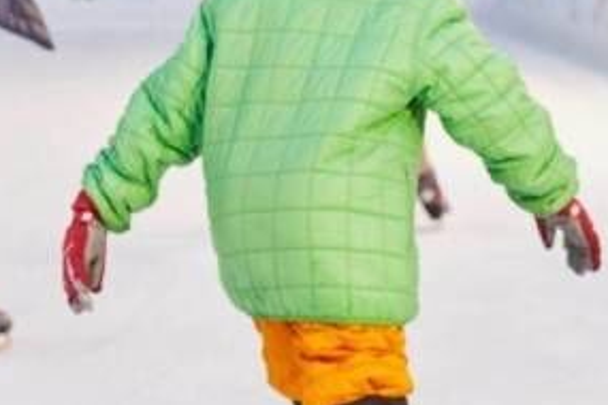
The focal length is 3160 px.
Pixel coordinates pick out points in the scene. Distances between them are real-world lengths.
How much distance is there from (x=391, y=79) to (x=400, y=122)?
0.31ft

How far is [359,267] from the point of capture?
149 inches

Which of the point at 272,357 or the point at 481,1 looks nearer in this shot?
the point at 272,357

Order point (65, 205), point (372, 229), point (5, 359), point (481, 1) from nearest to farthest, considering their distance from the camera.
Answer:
point (372, 229) → point (5, 359) → point (65, 205) → point (481, 1)

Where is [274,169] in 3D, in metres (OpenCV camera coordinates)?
(-0.04, -0.04, 3.81)

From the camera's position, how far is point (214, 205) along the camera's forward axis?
3898 mm

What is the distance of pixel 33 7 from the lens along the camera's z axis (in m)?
6.98

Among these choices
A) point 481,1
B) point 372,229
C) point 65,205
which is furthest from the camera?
point 481,1

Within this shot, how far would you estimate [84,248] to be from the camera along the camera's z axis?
3.92 m

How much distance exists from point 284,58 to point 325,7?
3.2 inches

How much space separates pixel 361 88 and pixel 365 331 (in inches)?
11.7

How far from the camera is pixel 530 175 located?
3.81 meters

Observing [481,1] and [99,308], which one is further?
[481,1]

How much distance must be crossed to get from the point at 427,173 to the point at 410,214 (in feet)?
18.6

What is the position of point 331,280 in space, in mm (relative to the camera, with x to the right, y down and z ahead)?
(33, 93, 3791)

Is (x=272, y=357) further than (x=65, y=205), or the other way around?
(x=65, y=205)

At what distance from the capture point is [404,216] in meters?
3.84

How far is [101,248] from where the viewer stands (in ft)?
12.9

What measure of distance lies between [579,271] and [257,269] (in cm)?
40

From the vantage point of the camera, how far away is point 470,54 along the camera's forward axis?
3.79 m

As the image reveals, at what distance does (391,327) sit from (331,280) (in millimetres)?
113

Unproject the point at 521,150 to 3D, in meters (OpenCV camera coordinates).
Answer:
(0.26, -0.06, 3.79)

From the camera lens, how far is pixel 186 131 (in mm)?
3922
